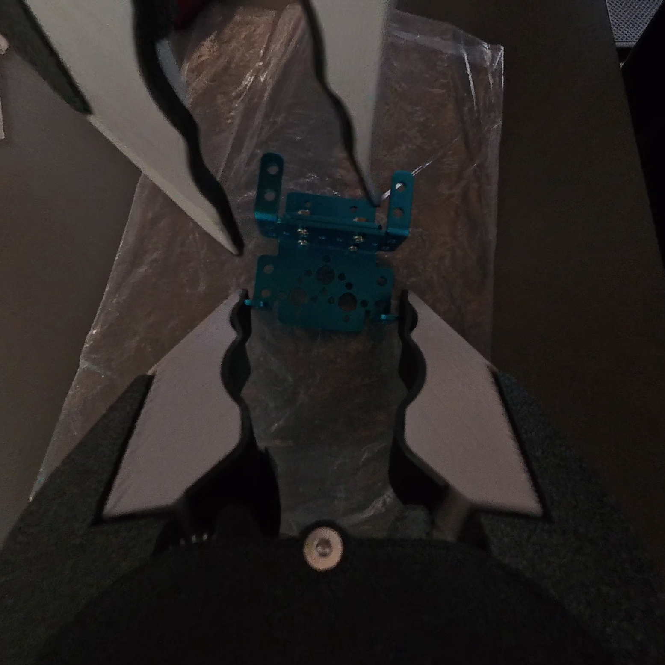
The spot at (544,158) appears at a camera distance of 0.171 m.
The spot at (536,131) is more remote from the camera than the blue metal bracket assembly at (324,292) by 0.027 m.
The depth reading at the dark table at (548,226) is 0.163 m.
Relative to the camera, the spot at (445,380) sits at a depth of 0.089 m.
